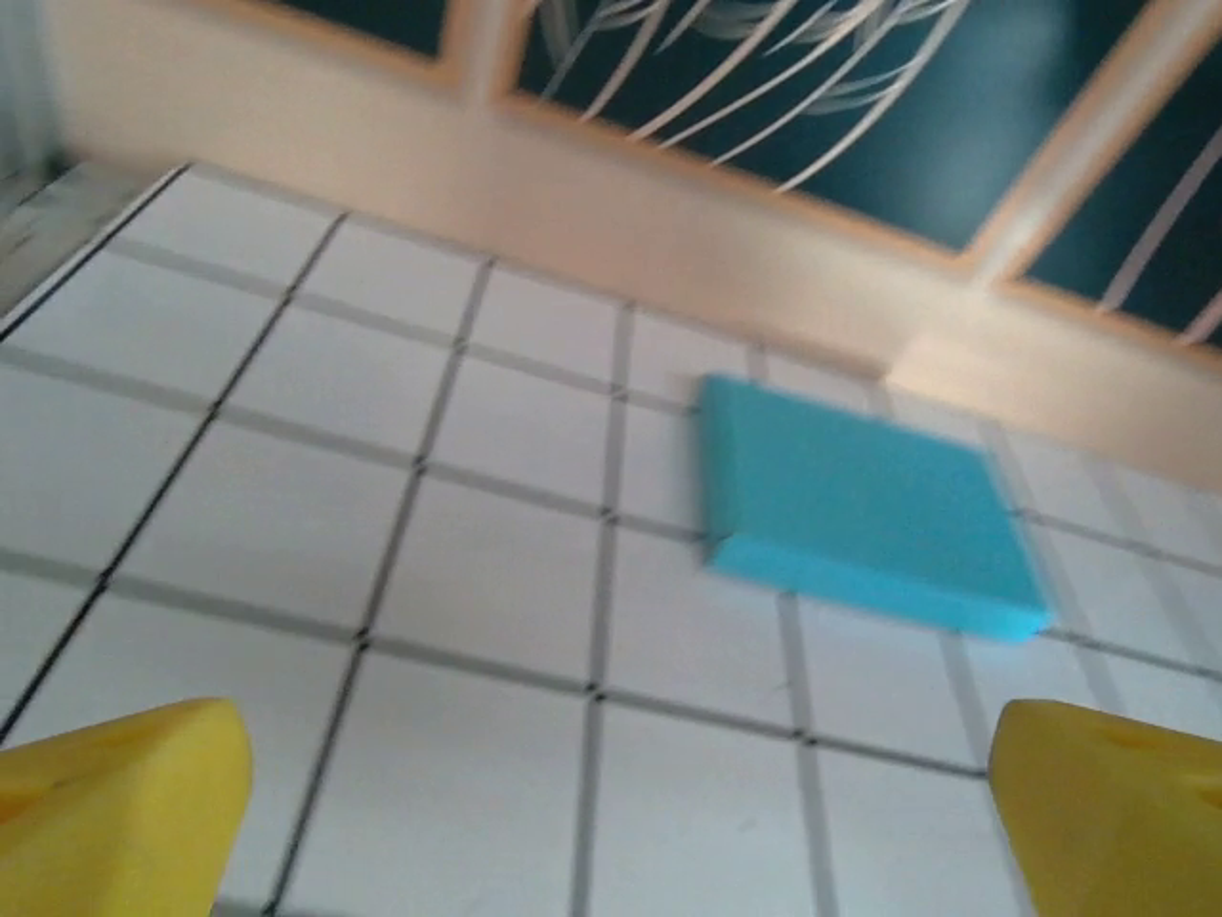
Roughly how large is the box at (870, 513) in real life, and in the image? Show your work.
Physical size ≈ 20.0 cm
Endpoints: (695, 468), (1027, 554)
Apparent size = √((1027 - 695)² + (554 - 468)²) = 343 px
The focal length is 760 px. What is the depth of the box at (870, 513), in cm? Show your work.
Distance from the camera = focal length · physical size / apparent size = 760 · 20.0 / 343 = 44.3 cm
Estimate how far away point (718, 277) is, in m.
0.517
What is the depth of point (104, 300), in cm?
38.2
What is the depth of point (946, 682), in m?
0.391
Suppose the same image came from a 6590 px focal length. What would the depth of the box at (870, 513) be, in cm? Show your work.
Distance from the camera = focal length · physical size / apparent size = 6590 · 20.0 / 343 = 384.3 cm
